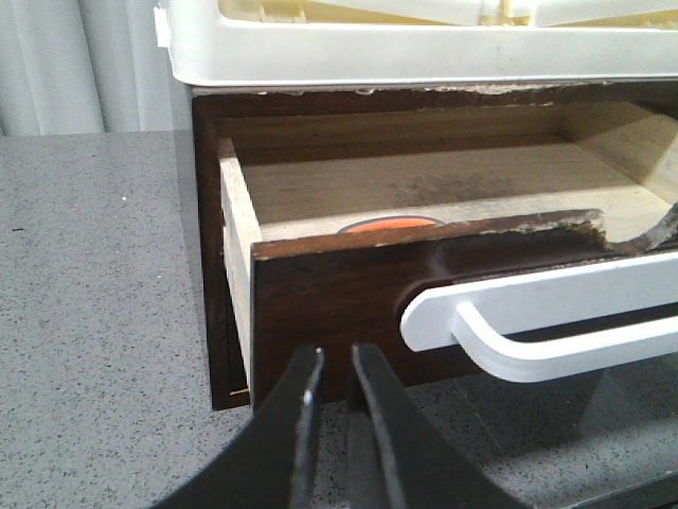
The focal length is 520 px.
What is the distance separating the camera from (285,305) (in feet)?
0.578

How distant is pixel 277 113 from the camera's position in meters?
0.255

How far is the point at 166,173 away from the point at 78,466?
392mm

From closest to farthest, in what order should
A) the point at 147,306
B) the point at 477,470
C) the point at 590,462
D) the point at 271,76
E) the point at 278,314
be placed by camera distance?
the point at 477,470, the point at 278,314, the point at 271,76, the point at 590,462, the point at 147,306

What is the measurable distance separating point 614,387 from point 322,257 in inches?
12.57

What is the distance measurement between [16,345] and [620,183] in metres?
0.458

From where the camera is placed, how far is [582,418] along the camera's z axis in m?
0.363

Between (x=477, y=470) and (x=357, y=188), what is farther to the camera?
(x=357, y=188)

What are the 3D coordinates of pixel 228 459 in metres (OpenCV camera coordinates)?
(-0.015, 0.030, 0.069)

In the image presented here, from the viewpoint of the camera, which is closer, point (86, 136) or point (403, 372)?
point (403, 372)

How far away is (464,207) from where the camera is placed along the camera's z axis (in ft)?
1.147

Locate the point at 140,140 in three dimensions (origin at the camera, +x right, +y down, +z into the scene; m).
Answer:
(-0.269, -0.125, 0.709)

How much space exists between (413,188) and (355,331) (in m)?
0.194

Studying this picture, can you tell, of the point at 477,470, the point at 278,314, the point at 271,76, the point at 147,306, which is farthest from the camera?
the point at 147,306

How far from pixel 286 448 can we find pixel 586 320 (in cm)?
19.0

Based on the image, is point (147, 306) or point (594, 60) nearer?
point (594, 60)

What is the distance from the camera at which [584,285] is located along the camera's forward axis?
212mm

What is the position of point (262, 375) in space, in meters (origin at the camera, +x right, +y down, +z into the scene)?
(-0.028, 0.052, 0.191)

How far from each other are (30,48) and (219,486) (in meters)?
0.742

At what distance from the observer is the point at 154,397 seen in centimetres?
35.0

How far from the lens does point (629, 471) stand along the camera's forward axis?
0.332m

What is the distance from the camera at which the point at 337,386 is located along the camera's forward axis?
8.11 inches

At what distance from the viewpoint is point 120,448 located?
1.039ft
